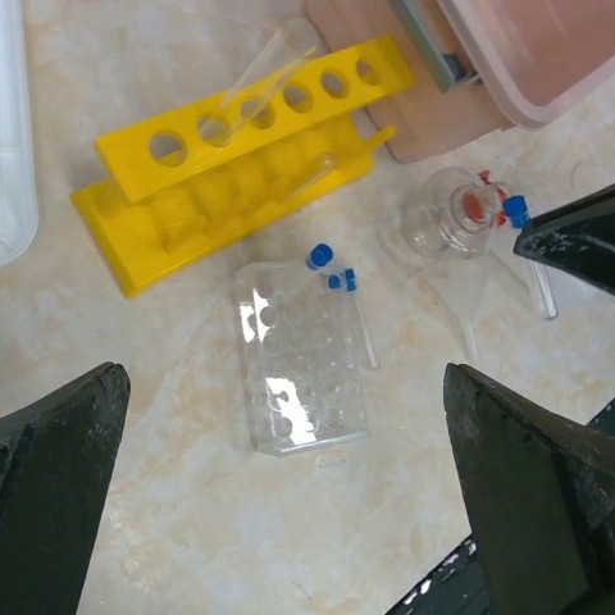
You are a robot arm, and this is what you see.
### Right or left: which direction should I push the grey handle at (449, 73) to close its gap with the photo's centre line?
left

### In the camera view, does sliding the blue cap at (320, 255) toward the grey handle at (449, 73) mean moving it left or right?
right

